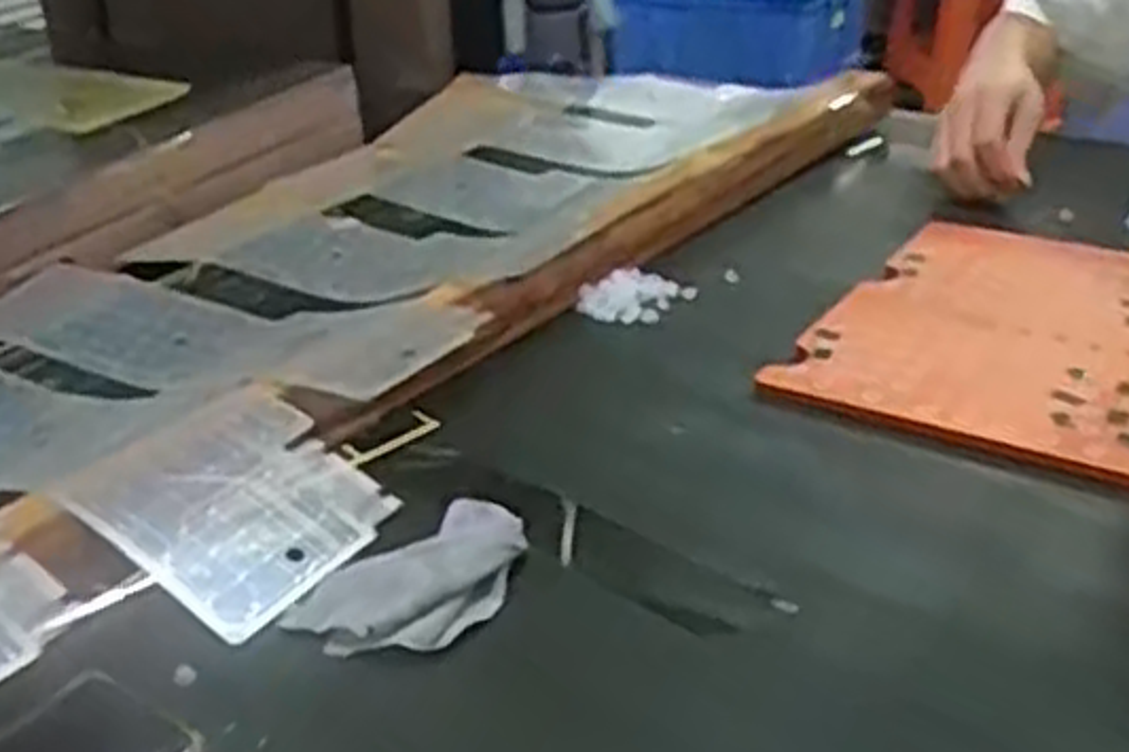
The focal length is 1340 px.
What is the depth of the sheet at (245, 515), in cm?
66.6
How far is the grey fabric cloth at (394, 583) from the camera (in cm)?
61.6
